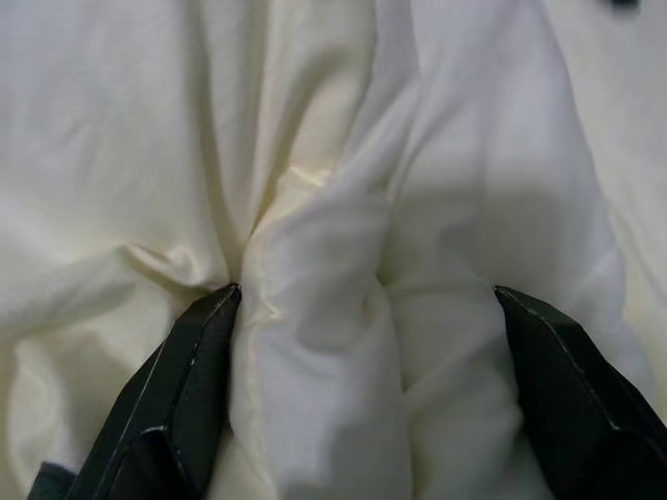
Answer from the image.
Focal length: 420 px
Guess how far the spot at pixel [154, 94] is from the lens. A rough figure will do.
0.09 metres
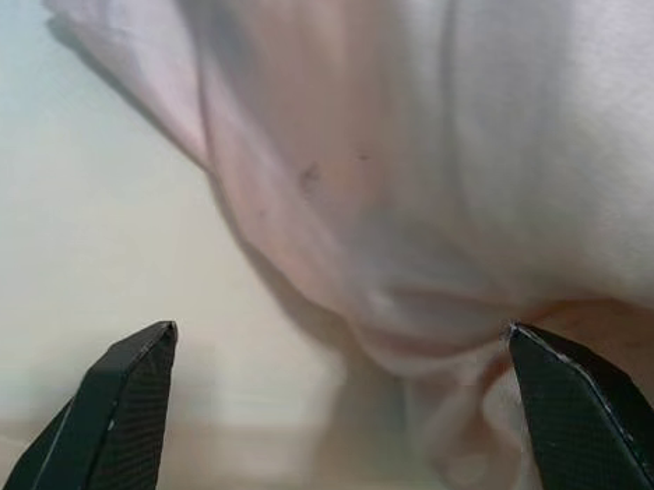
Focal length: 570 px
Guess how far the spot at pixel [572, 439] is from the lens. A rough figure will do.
0.09 metres
